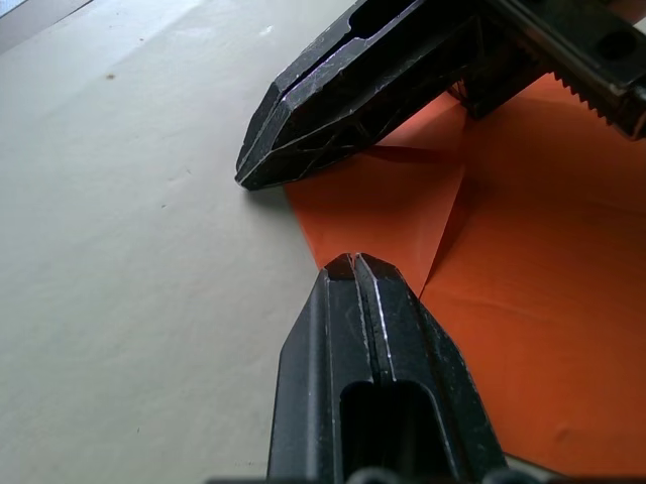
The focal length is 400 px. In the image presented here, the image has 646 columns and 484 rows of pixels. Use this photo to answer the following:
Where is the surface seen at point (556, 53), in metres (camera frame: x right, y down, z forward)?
(0.049, -0.039, 0.082)

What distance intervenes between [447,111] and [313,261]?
71 mm

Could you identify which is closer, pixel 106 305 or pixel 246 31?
pixel 106 305

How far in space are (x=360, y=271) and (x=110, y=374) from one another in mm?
63

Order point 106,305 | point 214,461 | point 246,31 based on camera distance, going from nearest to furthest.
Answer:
point 214,461 → point 106,305 → point 246,31

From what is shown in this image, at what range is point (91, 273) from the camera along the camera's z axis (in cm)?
10.9

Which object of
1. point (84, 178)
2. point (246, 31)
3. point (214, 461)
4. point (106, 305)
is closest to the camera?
point (214, 461)

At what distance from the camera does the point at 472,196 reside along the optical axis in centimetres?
11.2

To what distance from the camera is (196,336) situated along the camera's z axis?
3.78 inches

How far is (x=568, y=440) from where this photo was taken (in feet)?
0.250

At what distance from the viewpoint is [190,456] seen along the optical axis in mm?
80

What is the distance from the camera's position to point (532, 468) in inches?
2.92

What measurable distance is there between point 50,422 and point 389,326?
7.8 centimetres

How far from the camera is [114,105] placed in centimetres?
15.6

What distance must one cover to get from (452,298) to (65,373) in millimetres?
94

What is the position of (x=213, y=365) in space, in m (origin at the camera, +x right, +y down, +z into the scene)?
(-0.025, 0.029, 0.091)

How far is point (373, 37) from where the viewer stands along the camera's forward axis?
0.093 metres

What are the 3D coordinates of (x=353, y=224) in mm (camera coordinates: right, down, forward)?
(9, -4, 112)

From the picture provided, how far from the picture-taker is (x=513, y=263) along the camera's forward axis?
99mm

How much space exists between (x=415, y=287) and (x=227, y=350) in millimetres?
48

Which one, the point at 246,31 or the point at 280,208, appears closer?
the point at 280,208

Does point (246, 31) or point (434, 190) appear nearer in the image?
point (434, 190)

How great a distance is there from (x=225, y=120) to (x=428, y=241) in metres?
0.085
